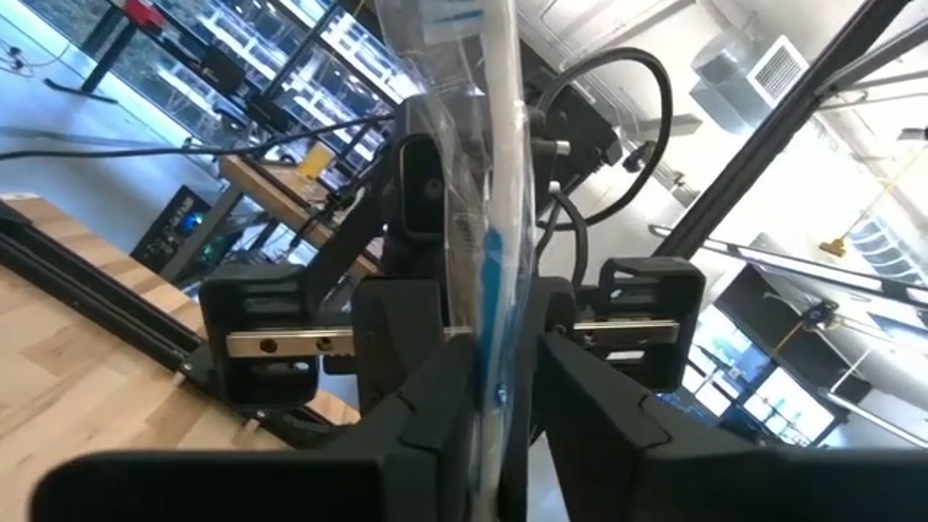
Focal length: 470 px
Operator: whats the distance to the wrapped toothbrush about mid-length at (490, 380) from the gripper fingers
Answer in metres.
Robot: 0.011 metres
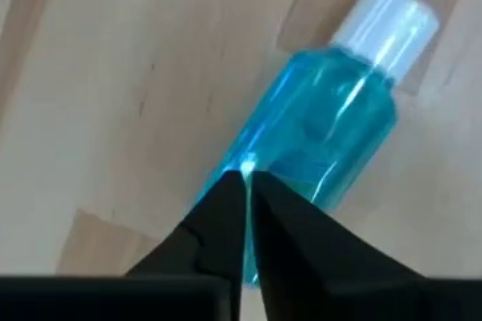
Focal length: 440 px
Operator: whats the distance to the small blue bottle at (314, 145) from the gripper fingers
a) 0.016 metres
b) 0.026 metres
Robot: b)
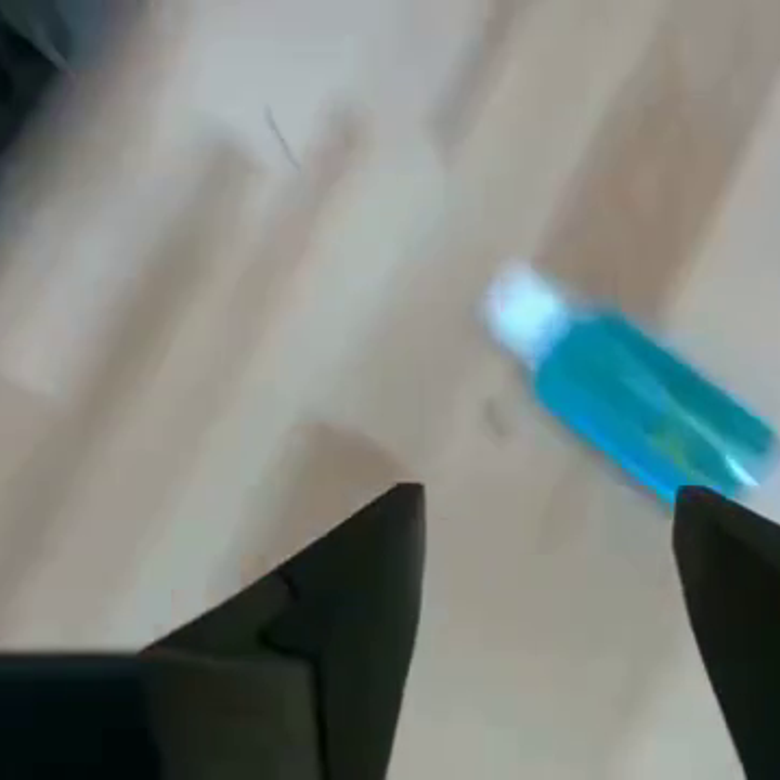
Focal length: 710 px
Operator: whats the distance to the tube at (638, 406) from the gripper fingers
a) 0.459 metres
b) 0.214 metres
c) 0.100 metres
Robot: c)
